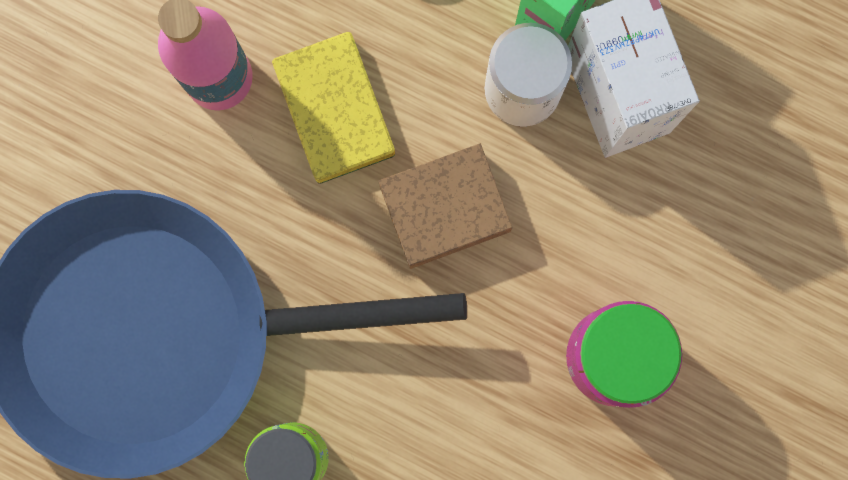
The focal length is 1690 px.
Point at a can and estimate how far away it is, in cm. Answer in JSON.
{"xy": [527, 74], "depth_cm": 134.4}
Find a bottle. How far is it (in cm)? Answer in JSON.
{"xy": [203, 55], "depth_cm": 129.8}
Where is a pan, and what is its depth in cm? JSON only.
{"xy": [145, 332], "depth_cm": 144.5}
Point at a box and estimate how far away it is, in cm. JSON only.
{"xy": [630, 73], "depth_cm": 129.9}
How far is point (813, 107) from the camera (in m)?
1.464
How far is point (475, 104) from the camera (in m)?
1.466
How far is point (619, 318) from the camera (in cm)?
132.9
